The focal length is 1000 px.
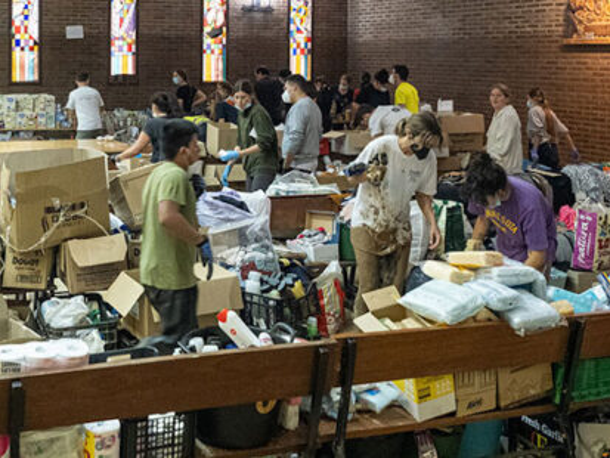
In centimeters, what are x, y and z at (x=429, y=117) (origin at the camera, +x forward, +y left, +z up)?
(574, -69, 63)

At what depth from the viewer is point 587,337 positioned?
4050 millimetres

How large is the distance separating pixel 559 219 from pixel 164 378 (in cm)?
535

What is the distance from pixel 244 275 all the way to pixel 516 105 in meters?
8.98

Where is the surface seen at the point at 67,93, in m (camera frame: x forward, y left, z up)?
(16.55, 3.98, 2.27)

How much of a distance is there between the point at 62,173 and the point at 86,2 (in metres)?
11.5

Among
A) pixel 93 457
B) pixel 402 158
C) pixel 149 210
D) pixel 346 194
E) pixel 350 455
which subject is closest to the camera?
pixel 93 457

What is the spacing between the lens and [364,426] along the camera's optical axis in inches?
148

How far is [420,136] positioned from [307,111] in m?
2.93

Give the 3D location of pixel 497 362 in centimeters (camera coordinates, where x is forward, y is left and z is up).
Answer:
(389, -73, -51)

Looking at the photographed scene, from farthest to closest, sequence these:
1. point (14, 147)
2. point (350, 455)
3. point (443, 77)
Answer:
point (443, 77), point (14, 147), point (350, 455)

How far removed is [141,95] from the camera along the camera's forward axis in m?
17.1

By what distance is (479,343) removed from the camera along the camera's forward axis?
151 inches

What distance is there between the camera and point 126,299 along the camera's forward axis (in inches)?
207

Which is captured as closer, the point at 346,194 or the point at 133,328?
the point at 133,328

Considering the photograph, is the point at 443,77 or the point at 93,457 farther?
the point at 443,77

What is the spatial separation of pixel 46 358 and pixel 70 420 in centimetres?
23

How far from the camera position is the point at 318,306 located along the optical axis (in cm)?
629

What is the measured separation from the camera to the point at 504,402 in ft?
13.2

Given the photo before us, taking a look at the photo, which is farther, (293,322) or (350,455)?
(293,322)

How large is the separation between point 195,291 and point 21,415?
6.52 ft

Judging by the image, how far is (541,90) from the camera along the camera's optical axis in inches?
508

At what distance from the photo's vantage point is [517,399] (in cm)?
406
